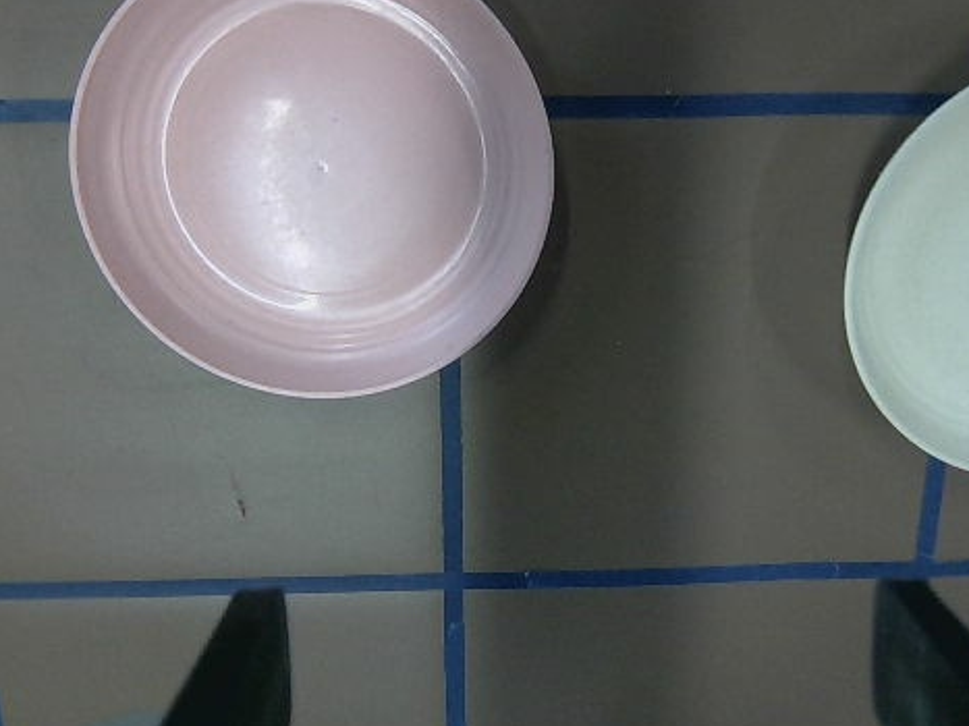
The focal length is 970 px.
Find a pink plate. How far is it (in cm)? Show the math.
Position in the image: (312, 154)
Edge pixels: (71, 160), (550, 160)
Apparent size = 550 - 71 = 479 px
Physical size ≈ 20.6 cm
Depth = focal length * physical size / apparent size = 970 * 20.6 / 479 = 41.7 cm
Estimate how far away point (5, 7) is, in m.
0.408
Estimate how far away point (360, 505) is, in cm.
49.1
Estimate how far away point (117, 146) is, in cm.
42.1
